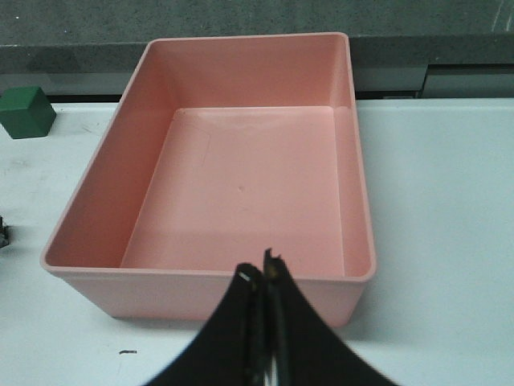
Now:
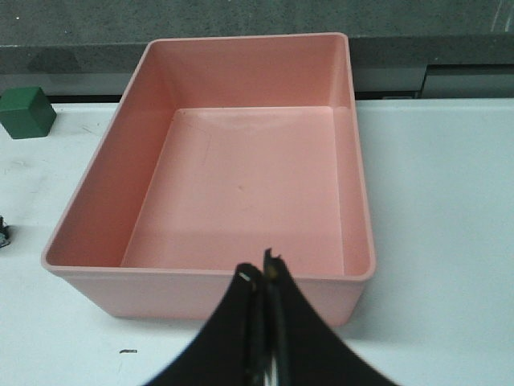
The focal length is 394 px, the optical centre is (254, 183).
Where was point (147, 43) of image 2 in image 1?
[147, 43]
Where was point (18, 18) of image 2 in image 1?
[17, 17]
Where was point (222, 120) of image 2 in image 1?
[222, 120]
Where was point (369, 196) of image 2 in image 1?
[370, 196]
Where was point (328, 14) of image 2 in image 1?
[329, 13]
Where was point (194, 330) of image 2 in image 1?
[195, 331]
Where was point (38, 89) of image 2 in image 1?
[38, 89]
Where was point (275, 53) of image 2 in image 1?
[276, 53]
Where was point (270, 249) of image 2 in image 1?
[270, 249]
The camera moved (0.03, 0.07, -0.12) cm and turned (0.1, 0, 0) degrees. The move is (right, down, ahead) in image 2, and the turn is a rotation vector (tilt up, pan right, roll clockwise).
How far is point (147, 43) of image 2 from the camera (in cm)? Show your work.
In image 1: (147, 43)
Lens distortion: small
Corrected for the turn = (147, 43) rotated by (-0.1, 0, 0) degrees = (147, 44)
Shift in y = 44 - 43 = 1 px, too small to triangulate
Depth ≈ 50.0 cm
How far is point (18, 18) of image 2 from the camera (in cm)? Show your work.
In image 1: (17, 17)
Lens distortion: small
Corrected for the turn = (17, 17) rotated by (-0.1, 0, 0) degrees = (17, 18)
Shift in x = 17 - 18 = -1 px, too small to triangulate
Depth ≈ 58.0 cm
